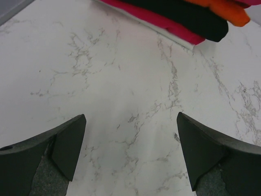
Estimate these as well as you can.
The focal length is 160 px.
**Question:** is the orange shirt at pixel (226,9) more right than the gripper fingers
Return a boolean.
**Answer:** true

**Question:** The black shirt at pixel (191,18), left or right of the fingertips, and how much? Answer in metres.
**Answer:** 0.096 meters to the right

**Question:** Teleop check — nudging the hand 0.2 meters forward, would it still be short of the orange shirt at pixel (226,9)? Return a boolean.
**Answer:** false

